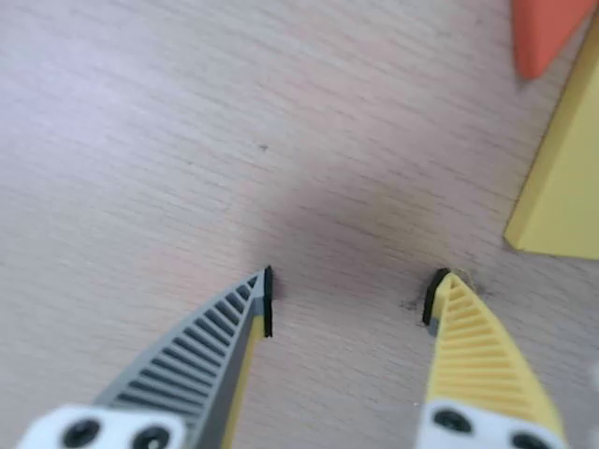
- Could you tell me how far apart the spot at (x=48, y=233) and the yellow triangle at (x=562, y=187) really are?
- 0.12 meters
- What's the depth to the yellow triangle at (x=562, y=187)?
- 0.09 meters
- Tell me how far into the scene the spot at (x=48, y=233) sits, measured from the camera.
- 0.11 meters
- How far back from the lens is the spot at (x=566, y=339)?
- 0.13 meters
